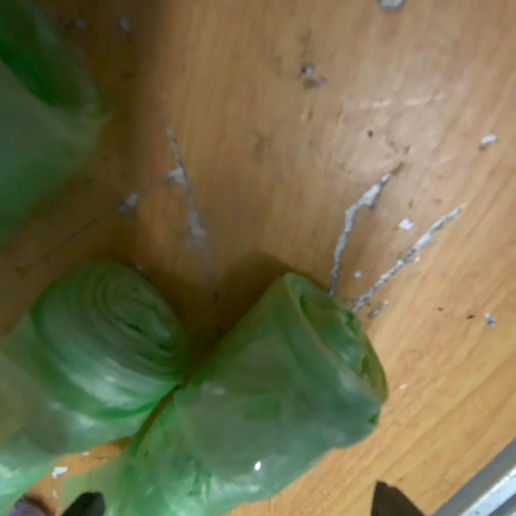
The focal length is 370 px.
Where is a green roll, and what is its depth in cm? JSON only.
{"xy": [283, 398], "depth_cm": 7.3}
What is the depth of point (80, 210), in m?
0.09
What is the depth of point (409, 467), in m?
0.13
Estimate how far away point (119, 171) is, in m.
0.09
